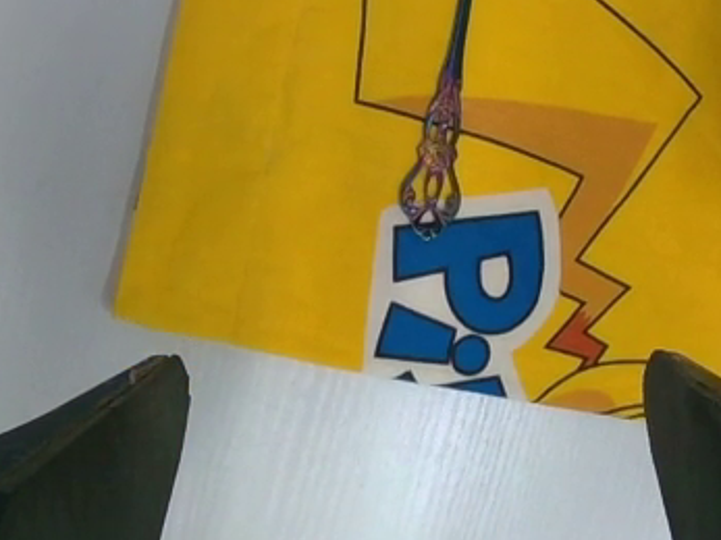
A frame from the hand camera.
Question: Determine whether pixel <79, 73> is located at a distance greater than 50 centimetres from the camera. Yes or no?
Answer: no

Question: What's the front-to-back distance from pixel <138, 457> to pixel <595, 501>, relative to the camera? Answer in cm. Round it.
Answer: Just about 24 centimetres.

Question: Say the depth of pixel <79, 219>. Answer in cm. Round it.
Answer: Somewhere near 30 centimetres.

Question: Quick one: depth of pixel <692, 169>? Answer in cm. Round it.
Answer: I'd estimate 35 centimetres.

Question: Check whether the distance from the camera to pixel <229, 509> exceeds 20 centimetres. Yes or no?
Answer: yes

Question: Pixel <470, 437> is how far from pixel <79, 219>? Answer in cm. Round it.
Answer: The distance is about 18 centimetres.

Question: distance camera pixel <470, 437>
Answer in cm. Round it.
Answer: Roughly 35 centimetres.

